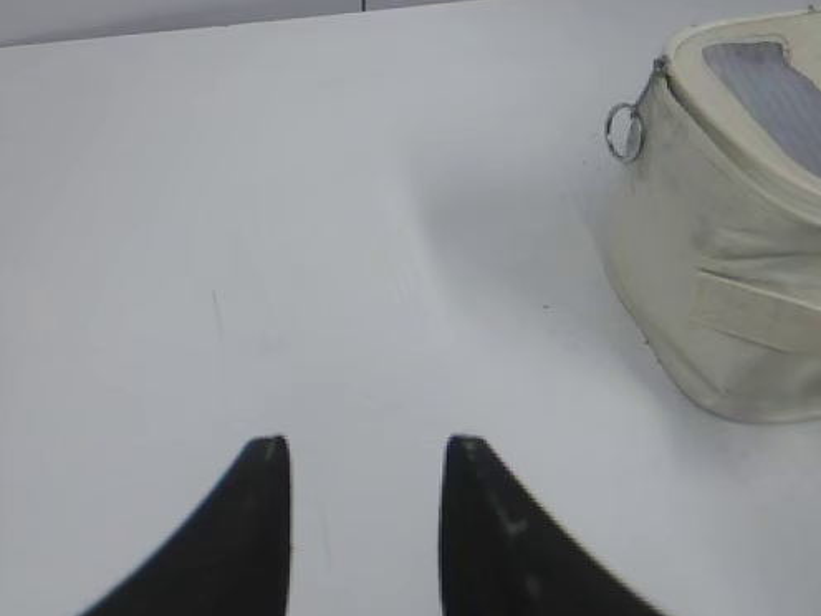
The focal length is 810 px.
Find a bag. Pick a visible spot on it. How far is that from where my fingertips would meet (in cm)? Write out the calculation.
Where the fingertips would meet: pixel (362, 516), depth ~ 12.0 cm
Bag: pixel (742, 270), depth ~ 34.3 cm
Forward = object depth - fingertip depth = 34.3 - 12.0 = 22.3 cm
Right of the fingertips ~ 16.4 cm
Down from the fingertips ~ -3.8 cm
Straight-line distance = sqrt(forward**2 + right**2 + down**2) = sqrt(22.3**2 + 16.4**2 + (-3.8)**2) = 27.9 cm
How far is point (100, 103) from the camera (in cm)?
63.1
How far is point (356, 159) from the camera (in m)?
0.567
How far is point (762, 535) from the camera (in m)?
0.364
